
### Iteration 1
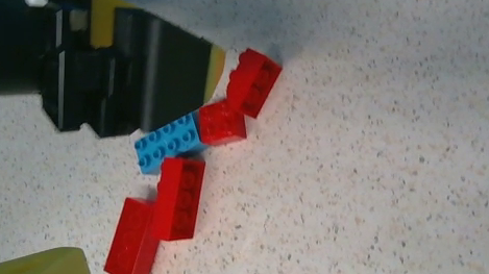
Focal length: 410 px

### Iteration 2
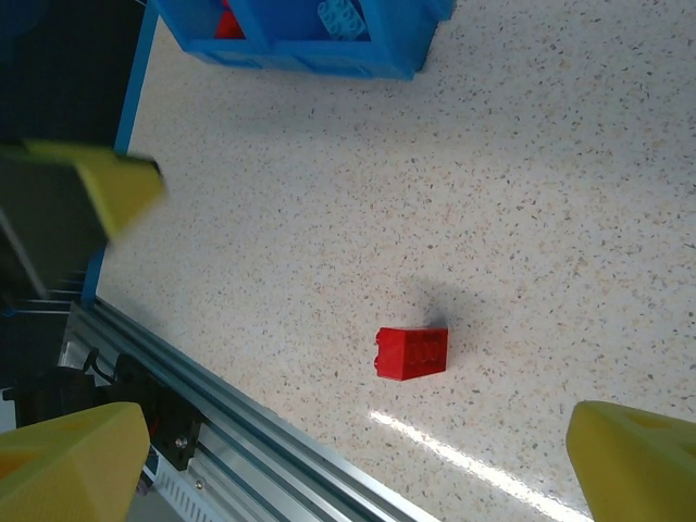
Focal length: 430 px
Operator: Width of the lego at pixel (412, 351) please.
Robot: Around 3.3 cm, I'd say.
